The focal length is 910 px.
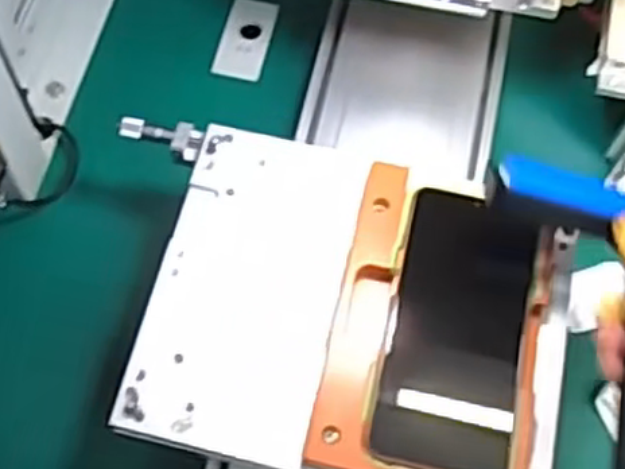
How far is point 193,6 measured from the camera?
0.741m

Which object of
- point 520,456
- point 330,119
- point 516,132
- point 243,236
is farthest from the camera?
point 516,132

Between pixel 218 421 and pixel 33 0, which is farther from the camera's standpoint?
pixel 33 0

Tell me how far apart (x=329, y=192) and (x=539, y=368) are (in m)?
0.161

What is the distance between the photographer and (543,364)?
0.523 m

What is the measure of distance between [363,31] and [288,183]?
0.486ft

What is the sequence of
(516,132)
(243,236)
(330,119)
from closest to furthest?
(243,236)
(330,119)
(516,132)

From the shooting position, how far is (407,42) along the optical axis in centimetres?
64.2

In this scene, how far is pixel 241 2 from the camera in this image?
74.4cm

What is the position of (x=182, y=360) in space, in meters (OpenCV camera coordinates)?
(-0.074, 0.071, 0.515)

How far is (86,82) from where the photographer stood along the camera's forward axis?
708 millimetres

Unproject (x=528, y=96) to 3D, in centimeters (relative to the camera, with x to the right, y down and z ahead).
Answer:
(16.3, -10.5, 68.8)

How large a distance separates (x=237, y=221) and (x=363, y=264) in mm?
84

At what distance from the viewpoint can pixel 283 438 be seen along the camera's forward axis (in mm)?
498

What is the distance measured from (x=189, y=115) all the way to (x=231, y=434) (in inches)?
11.45

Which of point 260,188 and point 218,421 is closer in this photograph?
point 218,421

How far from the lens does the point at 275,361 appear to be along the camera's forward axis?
1.691 feet

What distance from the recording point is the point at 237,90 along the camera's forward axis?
0.714m

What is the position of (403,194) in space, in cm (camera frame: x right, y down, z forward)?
(5.3, -2.4, 53.8)

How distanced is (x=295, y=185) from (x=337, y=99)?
0.302 ft

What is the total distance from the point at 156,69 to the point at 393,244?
28.8cm

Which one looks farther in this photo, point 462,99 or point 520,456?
point 462,99

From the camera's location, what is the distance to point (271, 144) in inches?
22.80
